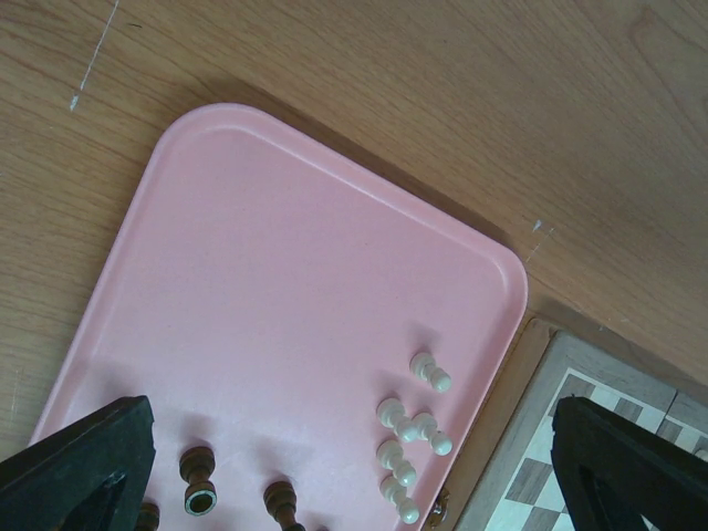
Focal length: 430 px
closer one? pixel <687, 190> / pixel <243, 43> Answer: pixel <243, 43>
Estimate how far pixel <687, 190> lies from pixel <243, 43> in the physical scene. Answer: 327 mm
How far is pixel <269, 455> located from pixel <337, 136>? Answer: 171 mm
Next: pixel <558, 437> or pixel <47, 454>, which is closer to the camera? Answer: pixel <47, 454>
Pixel <337, 136> closer than 120 mm to the lens? (yes/no) Answer: no
Pixel <269, 455> is how far from the camera? Answer: 233 mm
Please tell me the depth of pixel <377, 346> as seen from the camera. Answer: 244 mm
